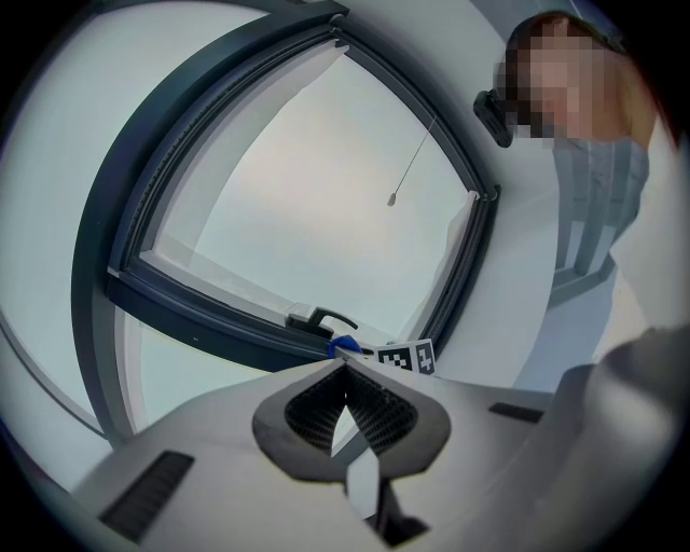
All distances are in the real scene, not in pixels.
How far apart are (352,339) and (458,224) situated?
1.897 feet

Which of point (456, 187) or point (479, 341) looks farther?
point (456, 187)

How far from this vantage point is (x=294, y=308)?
36.5 centimetres

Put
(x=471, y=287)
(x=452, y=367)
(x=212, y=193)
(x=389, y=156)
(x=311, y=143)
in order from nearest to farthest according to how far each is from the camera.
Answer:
1. (x=212, y=193)
2. (x=311, y=143)
3. (x=389, y=156)
4. (x=452, y=367)
5. (x=471, y=287)

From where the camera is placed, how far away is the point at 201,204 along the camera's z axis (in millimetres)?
241

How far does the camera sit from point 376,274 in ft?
1.425

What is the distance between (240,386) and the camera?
67 mm

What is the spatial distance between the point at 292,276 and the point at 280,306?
75 millimetres

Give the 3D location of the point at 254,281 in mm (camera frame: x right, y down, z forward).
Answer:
(-186, 11, 318)

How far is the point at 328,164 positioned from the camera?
325 millimetres

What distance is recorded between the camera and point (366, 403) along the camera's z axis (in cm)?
8.1

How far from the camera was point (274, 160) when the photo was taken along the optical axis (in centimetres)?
28.0

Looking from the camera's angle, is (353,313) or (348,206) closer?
(348,206)

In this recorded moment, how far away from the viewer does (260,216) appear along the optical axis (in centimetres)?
29.6

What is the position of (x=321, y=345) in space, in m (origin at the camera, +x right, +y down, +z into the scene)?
(-0.048, 0.154, 0.346)

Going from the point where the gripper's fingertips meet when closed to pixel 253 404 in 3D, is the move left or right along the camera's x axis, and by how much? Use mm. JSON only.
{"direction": "left", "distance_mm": 47}

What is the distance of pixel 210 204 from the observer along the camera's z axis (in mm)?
250

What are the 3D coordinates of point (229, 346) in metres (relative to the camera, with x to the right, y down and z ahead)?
(-0.213, 0.130, 0.253)

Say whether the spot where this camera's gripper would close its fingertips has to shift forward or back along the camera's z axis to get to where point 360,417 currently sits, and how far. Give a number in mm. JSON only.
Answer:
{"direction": "back", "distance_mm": 24}

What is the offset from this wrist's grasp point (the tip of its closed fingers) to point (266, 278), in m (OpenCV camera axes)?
(-0.171, -0.050, 0.218)

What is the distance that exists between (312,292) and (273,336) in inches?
5.17

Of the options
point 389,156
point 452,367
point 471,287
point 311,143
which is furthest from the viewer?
point 471,287

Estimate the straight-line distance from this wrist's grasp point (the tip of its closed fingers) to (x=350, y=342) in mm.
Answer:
236

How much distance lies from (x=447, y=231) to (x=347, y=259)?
41.2 cm

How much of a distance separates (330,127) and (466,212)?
0.581 meters

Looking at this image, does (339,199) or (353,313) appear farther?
(353,313)

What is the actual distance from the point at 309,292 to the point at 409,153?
489mm
